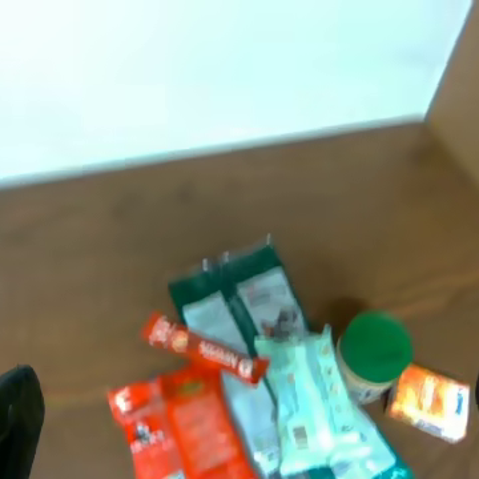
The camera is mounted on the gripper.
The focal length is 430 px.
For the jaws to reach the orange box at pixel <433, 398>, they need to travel 18.7 cm to the right, 26.2 cm down and 26.2 cm forward.
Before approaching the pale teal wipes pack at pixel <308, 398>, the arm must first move 5.6 cm to the right and 24.7 cm down.
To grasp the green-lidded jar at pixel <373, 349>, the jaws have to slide right.
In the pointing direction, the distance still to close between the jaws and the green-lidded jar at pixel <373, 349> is 26.2 cm.
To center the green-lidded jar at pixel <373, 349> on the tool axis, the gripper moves 11.8 cm to the right and 19.8 cm down.
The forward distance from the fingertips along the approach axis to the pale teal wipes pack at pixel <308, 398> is 24.7 cm.
